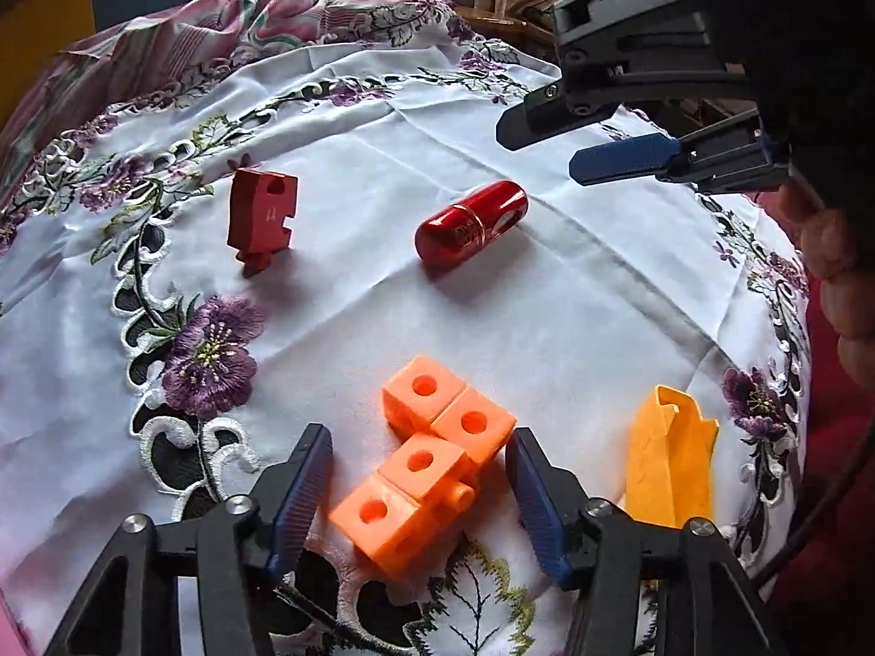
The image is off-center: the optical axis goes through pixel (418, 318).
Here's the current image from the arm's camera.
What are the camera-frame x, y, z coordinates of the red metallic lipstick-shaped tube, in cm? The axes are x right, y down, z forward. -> (1.7, -4.5, 15.9)
